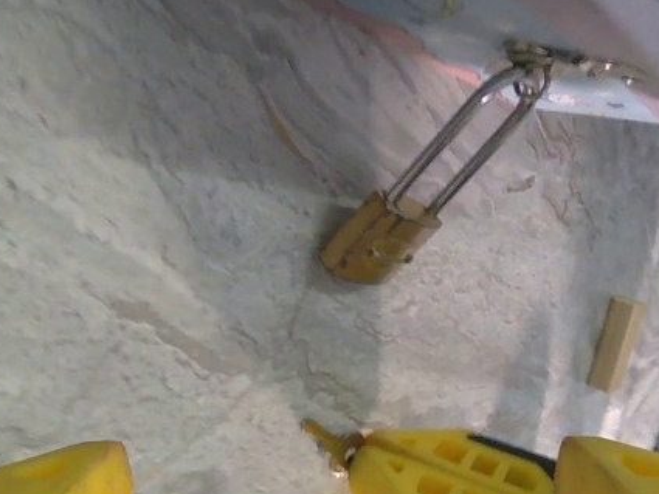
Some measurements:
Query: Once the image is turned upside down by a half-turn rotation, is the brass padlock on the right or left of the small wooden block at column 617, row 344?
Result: right
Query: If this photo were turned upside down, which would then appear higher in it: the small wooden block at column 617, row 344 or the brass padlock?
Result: the small wooden block
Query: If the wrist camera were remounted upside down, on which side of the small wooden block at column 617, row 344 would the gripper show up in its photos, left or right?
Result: right
